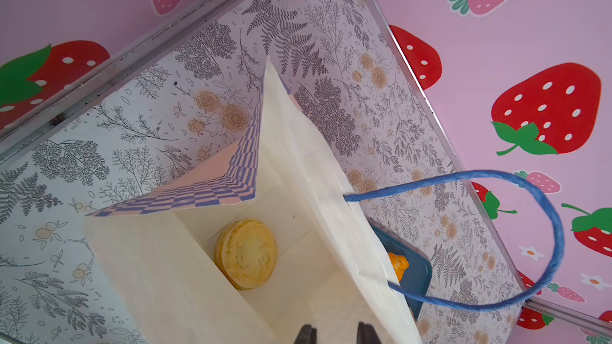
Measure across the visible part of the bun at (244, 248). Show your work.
Physical size ≈ 9.2 cm
Endpoints: (226, 226), (269, 278)
Apparent size = √((269 − 226)² + (278 − 226)²) = 67 px
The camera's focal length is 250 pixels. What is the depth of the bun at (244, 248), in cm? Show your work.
Depth = focal length × physical size ÷ apparent size = 250 × 9.2 ÷ 67 = 34.3 cm
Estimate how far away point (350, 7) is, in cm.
47.3
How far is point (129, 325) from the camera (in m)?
0.334
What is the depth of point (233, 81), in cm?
38.3
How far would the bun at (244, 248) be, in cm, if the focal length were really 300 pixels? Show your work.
Depth = focal length × physical size ÷ apparent size = 300 × 9.2 ÷ 67 = 41.2 cm
